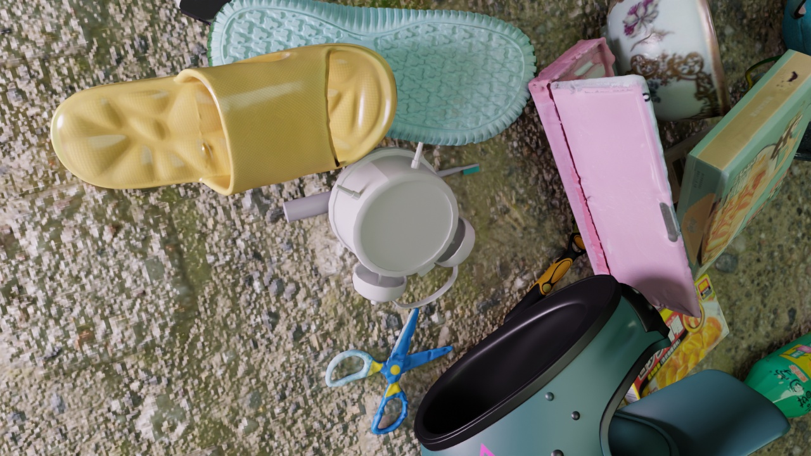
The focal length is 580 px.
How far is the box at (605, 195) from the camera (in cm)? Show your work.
Endpoints: (582, 39), (678, 312)
Physical span ~ 25.2 cm
Span in the image = sqrt((678 - 582)**2 + (312 - 39)**2) = 289 px
Distance from the camera = focal length * physical span / span in the image = 580 * 25.2 / 289 = 50.6 cm
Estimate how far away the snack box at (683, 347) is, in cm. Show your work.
Endpoints: (719, 304), (621, 403)
Physical span ~ 14.4 cm
Span in the image = sqrt((719 - 621)**2 + (403 - 304)**2) = 139 px
Distance from the camera = focal length * physical span / span in the image = 580 * 14.4 / 139 = 60.1 cm
